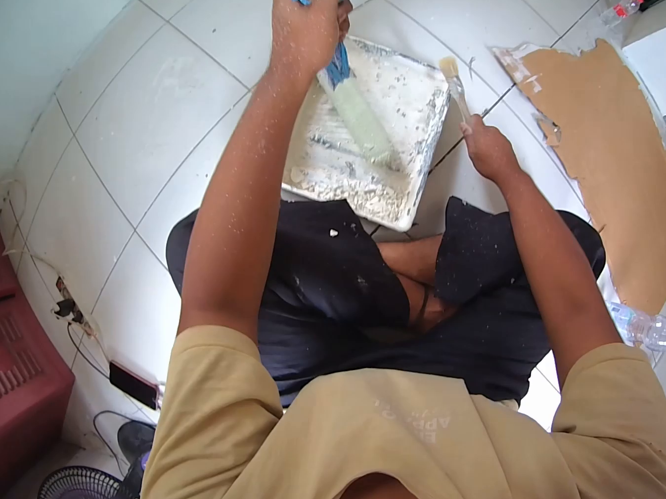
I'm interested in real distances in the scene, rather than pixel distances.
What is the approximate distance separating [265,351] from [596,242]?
0.555 meters

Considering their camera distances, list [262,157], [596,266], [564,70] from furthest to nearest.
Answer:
[564,70] → [596,266] → [262,157]

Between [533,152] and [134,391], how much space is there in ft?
3.763

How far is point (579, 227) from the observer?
39.3cm

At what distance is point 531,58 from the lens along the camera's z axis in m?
0.547

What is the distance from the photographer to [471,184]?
58.5 centimetres

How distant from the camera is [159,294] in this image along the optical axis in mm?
578

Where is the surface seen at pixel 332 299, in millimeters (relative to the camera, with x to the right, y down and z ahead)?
(-1, 68, 411)

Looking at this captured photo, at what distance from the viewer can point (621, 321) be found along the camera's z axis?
0.496 m

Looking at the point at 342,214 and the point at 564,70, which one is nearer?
the point at 342,214

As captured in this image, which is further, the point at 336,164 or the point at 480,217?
the point at 336,164

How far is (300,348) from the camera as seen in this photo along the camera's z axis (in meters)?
0.399

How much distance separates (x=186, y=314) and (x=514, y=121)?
0.727 m

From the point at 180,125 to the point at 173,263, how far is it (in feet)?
1.208

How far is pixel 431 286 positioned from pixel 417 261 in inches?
1.97

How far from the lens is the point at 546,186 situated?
0.583 m

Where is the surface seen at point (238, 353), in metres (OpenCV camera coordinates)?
(-0.093, 0.098, 0.273)

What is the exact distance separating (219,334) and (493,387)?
0.403 metres

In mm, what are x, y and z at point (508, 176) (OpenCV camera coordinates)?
(284, -122, 430)

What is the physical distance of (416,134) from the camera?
55.1 centimetres

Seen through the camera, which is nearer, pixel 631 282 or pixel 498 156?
pixel 498 156

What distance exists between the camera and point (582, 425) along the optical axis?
15.7 centimetres

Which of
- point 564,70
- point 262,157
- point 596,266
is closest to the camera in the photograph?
point 262,157
